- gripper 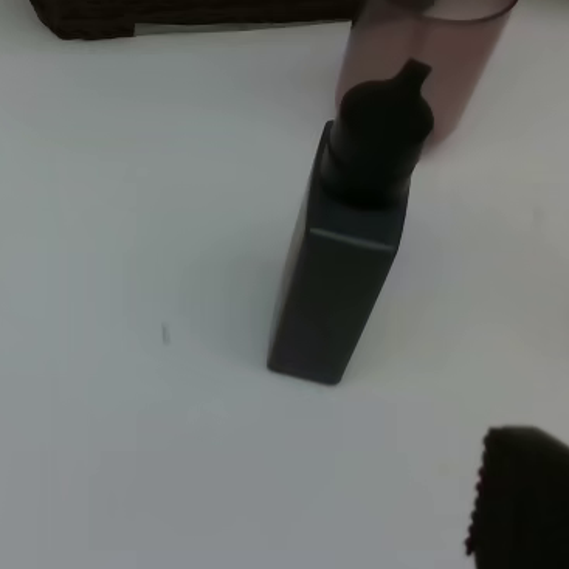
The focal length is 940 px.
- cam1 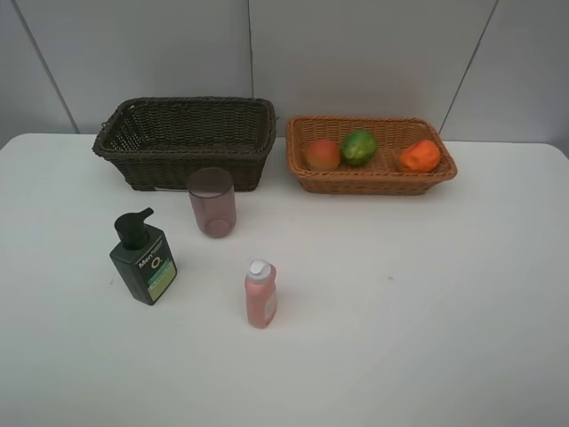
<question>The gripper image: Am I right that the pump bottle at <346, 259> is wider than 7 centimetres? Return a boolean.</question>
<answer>false</answer>
